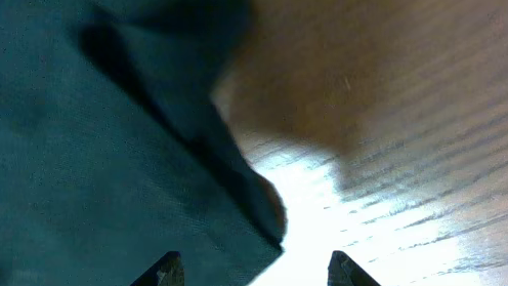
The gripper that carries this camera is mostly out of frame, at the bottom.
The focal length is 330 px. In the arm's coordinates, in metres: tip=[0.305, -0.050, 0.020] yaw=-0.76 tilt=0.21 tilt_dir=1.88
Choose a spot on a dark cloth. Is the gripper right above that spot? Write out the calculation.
Dark cloth: pixel (92, 177)
Going straight down, the gripper lands at: (271, 222)
Gap right in the image ~ -0.074 m
Gap up in the image ~ 0.012 m
Image right, in the arm's axes = (cos(yaw), sin(yaw)) = (cos(-0.76), sin(-0.76)) = (0.725, -0.689)
Image up, in the arm's axes = (-sin(yaw), cos(yaw)) = (0.689, 0.725)
Move = gap right * image right + gap up * image up = -0.074 * (0.725, -0.689) + 0.012 * (0.689, 0.725) = (-0.045, 0.060) m
Goal = tip + move = (0.305, -0.050) + (-0.045, 0.060) = (0.260, 0.010) m
Distance to move = sqrt((-0.045)**2 + 0.060**2) = 0.075 m
Lined up (within 0.02 m)? 0.075 >= 0.02, so no
